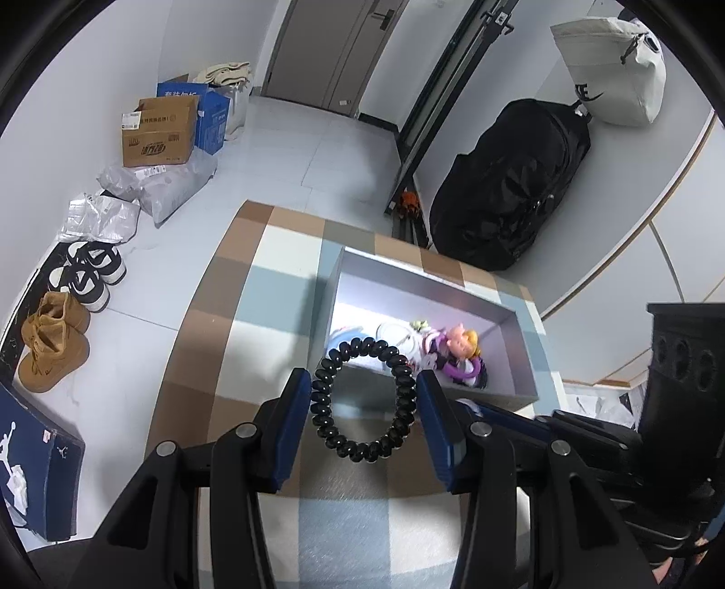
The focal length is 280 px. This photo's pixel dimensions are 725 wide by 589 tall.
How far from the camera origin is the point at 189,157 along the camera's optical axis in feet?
2.40

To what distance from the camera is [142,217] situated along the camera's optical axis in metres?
0.67

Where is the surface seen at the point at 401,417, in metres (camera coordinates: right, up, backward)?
(0.017, -0.046, -0.111)

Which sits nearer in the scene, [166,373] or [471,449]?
[471,449]

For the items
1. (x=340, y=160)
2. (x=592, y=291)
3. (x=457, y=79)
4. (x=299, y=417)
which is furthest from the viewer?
(x=340, y=160)

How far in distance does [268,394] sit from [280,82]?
2432 mm

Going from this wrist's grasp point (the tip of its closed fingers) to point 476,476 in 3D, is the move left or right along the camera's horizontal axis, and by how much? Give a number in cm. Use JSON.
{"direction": "right", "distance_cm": 3.1}

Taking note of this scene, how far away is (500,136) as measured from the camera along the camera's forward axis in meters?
0.43

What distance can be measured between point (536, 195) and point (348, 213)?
2.524 feet

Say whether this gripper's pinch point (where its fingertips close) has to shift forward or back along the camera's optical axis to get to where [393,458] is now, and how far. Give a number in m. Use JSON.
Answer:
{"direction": "forward", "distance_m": 0.048}

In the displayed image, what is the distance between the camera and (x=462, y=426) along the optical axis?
0.257 ft

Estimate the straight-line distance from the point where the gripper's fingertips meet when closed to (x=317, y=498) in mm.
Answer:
90

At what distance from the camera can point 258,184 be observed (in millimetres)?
971

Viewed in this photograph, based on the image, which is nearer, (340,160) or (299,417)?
(299,417)

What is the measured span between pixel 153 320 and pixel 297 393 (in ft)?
2.14

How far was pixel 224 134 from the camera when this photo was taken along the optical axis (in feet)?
3.40

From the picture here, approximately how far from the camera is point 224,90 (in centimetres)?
81.8

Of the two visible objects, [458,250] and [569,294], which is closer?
[569,294]

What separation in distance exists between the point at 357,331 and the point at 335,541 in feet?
0.52

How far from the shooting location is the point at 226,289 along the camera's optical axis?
20.9 cm

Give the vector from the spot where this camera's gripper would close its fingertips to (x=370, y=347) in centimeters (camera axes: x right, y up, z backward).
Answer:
(0.4, 1.7, 0.5)

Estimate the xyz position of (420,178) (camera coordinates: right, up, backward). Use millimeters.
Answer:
(282, 627, -1222)

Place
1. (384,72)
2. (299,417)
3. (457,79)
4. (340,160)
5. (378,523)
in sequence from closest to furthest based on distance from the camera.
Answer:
(299,417) < (378,523) < (457,79) < (340,160) < (384,72)

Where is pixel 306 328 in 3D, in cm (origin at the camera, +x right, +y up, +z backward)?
(-4.3, -1.5, -21.8)

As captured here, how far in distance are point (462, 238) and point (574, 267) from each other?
0.778 feet

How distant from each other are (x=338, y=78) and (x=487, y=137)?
1.90 m

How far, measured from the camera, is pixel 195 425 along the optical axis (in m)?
0.14
